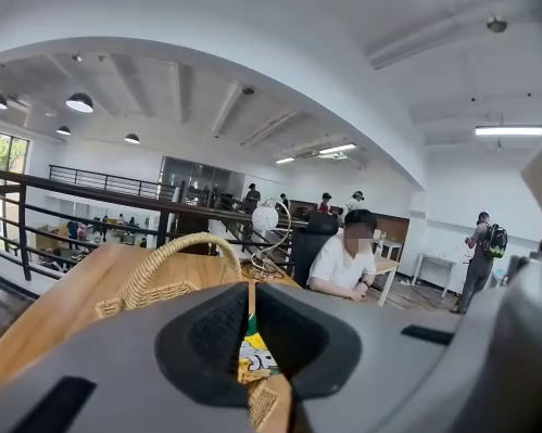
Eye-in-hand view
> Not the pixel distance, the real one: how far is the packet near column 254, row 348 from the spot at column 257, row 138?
5.66 meters
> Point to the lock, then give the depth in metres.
not in this picture
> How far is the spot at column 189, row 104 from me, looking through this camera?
3.99 meters
